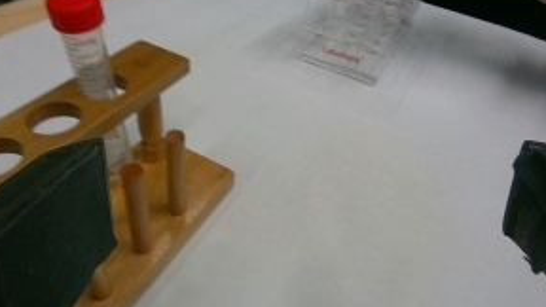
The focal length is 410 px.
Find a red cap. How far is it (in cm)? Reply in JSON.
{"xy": [72, 2], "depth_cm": 16.0}
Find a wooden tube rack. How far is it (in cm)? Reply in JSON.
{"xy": [146, 69], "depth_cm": 21.3}
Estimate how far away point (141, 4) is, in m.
0.454
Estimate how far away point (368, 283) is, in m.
0.230
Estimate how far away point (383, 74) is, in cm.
40.0
